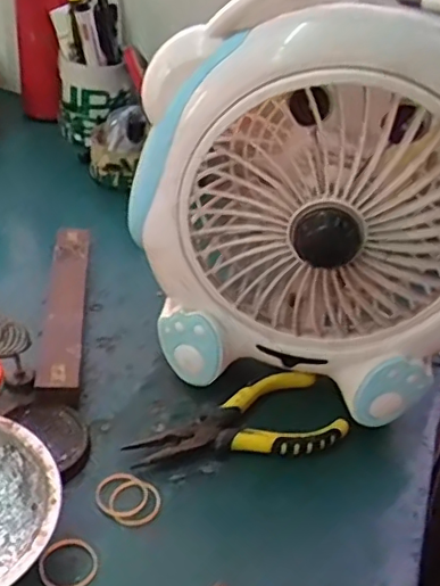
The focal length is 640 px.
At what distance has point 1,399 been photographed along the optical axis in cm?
43.1

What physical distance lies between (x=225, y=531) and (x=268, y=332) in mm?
139

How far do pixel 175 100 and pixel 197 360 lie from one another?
0.578 feet

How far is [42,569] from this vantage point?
34.9 cm

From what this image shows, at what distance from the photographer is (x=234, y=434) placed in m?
0.43

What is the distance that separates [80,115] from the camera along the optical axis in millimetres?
721

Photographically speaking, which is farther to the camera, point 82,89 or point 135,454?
point 82,89

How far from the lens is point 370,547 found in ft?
1.29

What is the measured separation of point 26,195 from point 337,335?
0.49 meters

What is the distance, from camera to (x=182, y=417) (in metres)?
0.45

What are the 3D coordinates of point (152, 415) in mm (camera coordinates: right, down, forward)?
(-48, 87, 450)

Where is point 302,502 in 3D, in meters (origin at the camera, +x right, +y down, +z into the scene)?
(0.053, 0.135, 0.413)

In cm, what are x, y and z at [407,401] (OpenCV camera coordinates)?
(12.8, 7.4, 44.5)

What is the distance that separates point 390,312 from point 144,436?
184 mm

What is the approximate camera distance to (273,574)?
37.3 cm

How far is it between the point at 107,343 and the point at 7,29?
19.43 inches

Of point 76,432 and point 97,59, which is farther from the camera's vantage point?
point 97,59

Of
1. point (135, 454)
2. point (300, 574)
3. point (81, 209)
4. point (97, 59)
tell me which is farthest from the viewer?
point (81, 209)

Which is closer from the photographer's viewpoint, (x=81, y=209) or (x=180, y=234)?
(x=180, y=234)

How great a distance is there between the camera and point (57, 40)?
70.6 cm

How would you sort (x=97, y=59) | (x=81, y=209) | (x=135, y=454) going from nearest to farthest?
(x=135, y=454)
(x=97, y=59)
(x=81, y=209)

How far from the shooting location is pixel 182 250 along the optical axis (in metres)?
0.43

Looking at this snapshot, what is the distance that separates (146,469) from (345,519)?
132 mm
